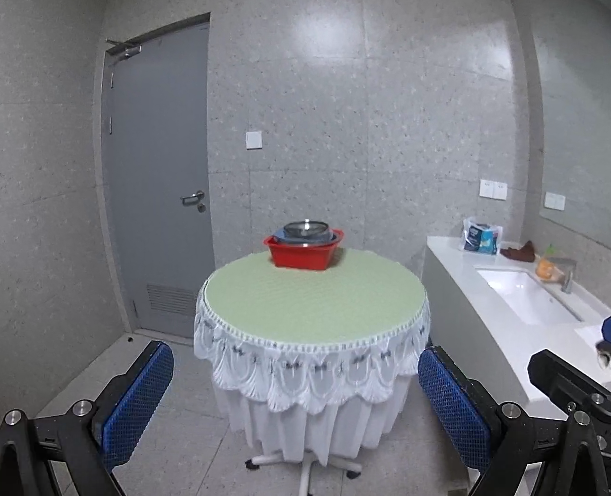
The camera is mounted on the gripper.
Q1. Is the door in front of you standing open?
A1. No, the door is closed.

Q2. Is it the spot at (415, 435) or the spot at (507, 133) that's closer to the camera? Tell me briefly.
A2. That would be the spot at (415, 435).

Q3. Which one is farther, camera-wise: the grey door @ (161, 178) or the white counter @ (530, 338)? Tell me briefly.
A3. That would be the grey door.

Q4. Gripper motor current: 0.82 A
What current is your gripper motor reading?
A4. My gripper motor current reads 0.82 A.

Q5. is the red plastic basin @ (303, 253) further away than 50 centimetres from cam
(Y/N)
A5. Y

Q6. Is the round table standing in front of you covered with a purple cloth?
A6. No, the table's cloth is light green on top with a white lacy skirt.

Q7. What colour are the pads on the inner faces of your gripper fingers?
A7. Dark blue

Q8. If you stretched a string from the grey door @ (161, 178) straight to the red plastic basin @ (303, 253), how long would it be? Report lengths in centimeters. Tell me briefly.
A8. Around 145 centimetres.

